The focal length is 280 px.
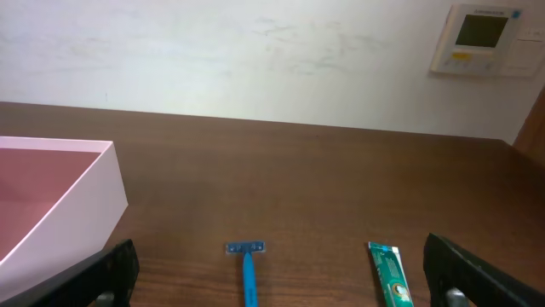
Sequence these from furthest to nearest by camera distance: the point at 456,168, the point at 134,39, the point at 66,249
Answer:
the point at 134,39 > the point at 456,168 > the point at 66,249

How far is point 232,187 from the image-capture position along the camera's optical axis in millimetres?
409

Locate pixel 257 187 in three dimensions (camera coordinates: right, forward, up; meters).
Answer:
(-0.018, 0.414, -0.051)

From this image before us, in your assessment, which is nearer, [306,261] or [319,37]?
[306,261]

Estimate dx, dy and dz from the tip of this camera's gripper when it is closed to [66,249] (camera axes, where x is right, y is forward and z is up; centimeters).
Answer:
(-17.1, 13.6, -4.7)

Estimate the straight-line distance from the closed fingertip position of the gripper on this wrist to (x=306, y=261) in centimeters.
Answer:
22.7

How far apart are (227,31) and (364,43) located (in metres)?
0.273

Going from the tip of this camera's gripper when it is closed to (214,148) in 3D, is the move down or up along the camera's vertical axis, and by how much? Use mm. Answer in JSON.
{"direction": "up", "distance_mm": 42}

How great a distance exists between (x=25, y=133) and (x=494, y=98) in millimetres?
947

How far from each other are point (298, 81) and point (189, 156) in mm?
280

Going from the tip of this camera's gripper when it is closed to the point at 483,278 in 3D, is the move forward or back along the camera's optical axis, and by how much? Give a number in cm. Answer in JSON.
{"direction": "back", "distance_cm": 3.0}

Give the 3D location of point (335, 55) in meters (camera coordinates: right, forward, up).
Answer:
(0.133, 0.564, 0.198)

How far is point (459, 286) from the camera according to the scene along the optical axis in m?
0.071

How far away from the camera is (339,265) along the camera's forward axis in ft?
0.985

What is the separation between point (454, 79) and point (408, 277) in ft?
1.573

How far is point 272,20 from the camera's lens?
21.03 inches

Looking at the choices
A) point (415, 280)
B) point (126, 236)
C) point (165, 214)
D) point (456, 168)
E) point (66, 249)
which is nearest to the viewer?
point (66, 249)

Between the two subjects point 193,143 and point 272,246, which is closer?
point 272,246

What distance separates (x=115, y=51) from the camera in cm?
56.2

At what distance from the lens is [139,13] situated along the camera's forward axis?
0.527 meters

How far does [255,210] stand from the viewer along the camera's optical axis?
0.367 meters

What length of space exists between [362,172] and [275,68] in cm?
27.7

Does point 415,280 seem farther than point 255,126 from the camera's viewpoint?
No

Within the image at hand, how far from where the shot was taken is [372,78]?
587mm

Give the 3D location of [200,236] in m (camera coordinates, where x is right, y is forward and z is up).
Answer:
(-0.081, 0.322, -0.098)

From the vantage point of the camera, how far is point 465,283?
69 millimetres

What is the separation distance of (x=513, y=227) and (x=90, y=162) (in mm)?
553
